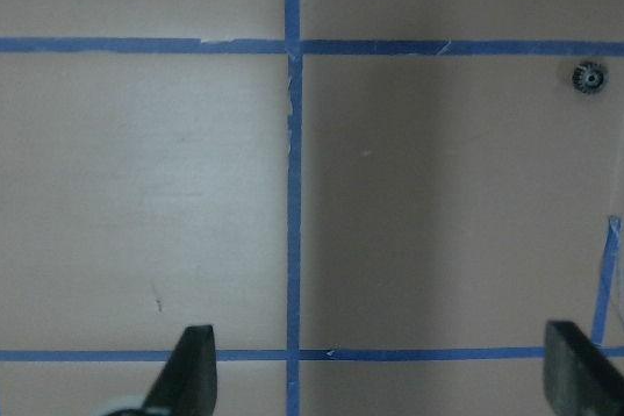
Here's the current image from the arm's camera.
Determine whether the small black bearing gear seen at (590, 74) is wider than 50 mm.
No

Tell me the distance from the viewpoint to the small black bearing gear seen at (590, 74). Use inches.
About 14.8 in from the camera.

